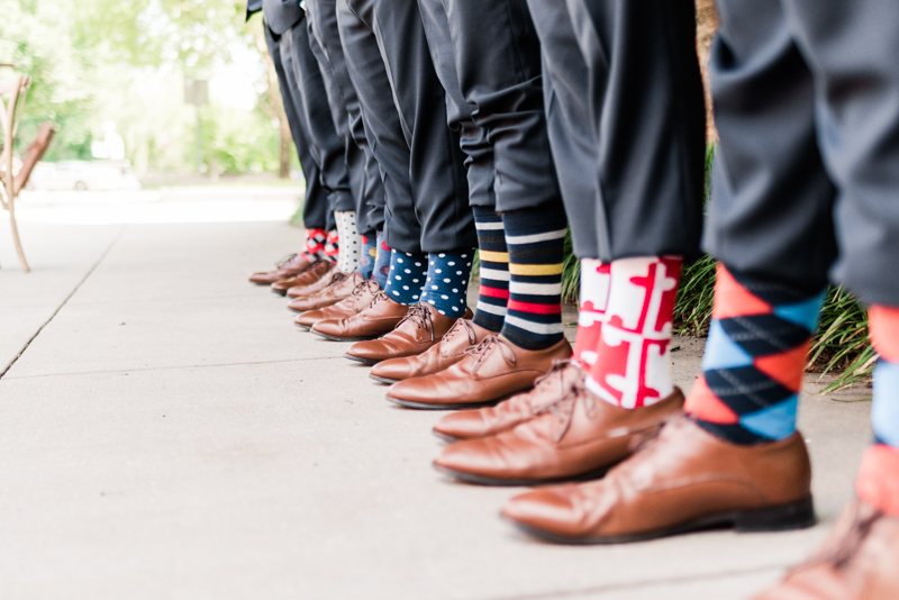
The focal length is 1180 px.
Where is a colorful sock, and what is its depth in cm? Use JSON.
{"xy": [754, 361], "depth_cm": 109.6}
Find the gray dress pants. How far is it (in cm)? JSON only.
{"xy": [308, 164], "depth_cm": 299.4}
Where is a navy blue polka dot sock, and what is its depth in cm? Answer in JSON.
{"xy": [448, 282], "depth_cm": 183.3}
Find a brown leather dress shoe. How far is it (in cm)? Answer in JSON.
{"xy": [678, 491], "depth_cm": 111.0}
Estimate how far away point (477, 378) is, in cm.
152.7
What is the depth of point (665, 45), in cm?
120.4
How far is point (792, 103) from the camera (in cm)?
101.3
